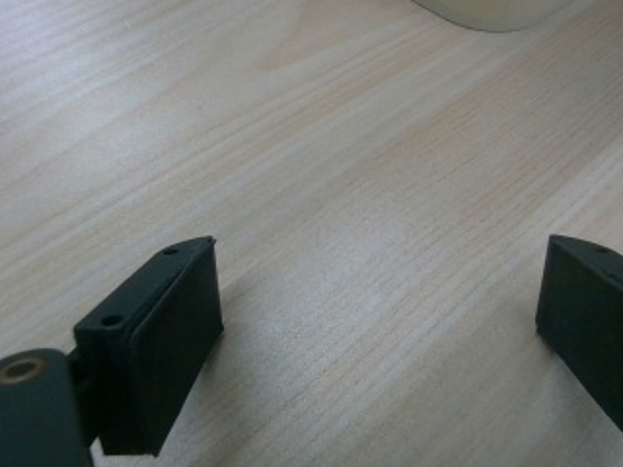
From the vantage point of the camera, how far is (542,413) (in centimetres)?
10.1

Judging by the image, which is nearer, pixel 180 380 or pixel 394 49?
pixel 180 380

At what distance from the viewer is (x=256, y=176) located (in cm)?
13.6

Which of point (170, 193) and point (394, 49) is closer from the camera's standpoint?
point (170, 193)

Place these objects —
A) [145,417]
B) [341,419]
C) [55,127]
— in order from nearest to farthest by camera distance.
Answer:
1. [145,417]
2. [341,419]
3. [55,127]

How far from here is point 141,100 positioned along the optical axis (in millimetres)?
159

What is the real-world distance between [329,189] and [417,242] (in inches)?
1.25

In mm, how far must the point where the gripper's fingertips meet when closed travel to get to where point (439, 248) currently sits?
20

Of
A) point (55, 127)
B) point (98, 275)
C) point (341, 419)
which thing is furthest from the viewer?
point (55, 127)

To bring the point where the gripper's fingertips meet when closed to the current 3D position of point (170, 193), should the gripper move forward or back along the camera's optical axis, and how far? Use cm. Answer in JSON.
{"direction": "forward", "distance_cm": 2.2}

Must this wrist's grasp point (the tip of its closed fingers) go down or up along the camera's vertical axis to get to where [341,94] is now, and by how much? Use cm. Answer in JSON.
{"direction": "up", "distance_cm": 5.8}

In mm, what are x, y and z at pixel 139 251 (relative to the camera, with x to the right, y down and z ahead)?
(-49, 5, 126)

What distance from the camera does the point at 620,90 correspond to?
149 millimetres

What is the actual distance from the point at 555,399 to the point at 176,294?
94 mm

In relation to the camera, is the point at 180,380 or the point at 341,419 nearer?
the point at 180,380

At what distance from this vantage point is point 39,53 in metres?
0.17

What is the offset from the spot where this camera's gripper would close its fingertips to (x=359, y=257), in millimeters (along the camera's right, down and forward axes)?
(-6, 1, 9)

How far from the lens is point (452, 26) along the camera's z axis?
177 mm

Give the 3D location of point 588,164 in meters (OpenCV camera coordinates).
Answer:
(0.093, -0.023, 0.133)

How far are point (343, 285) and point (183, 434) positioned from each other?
0.170 feet

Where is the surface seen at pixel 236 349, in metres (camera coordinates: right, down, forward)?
(-0.019, 0.030, 0.111)

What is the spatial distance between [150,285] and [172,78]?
0.386 ft

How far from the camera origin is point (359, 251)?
0.397 ft

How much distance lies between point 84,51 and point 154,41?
0.089 feet

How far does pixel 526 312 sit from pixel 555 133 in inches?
2.73

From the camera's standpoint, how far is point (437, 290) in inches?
4.54

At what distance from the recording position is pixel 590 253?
0.07 meters
